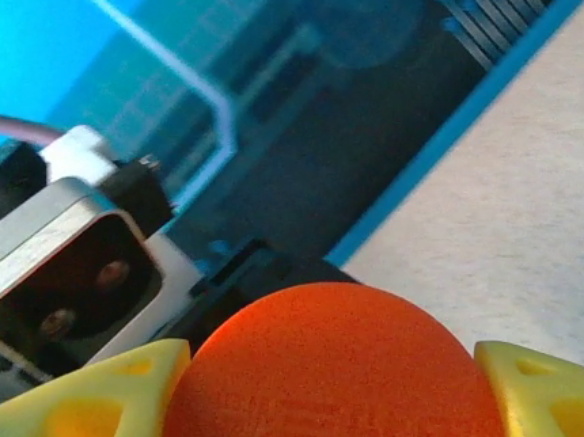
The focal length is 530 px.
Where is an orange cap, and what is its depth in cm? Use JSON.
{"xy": [332, 388], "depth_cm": 8.0}
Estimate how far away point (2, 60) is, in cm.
62.2
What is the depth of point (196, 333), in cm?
17.7
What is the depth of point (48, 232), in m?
0.132
